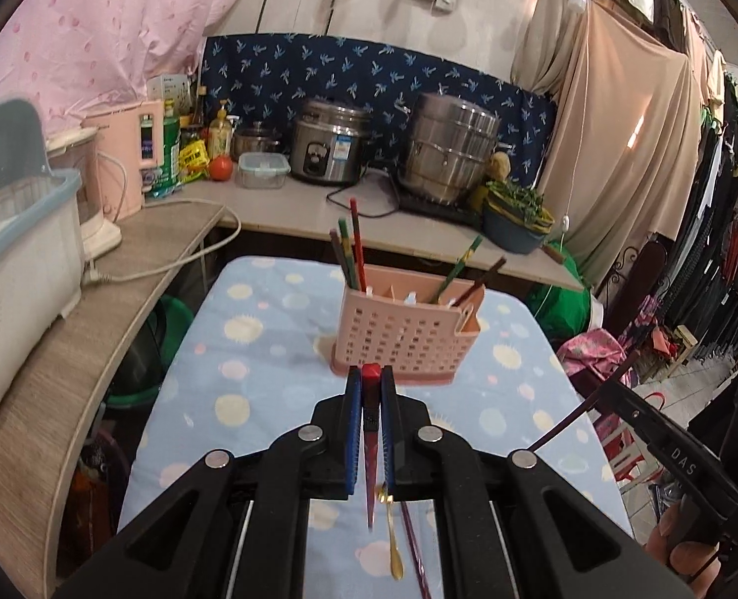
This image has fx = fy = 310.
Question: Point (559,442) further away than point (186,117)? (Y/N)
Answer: N

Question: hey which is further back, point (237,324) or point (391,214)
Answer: point (391,214)

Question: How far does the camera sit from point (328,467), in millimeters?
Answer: 68

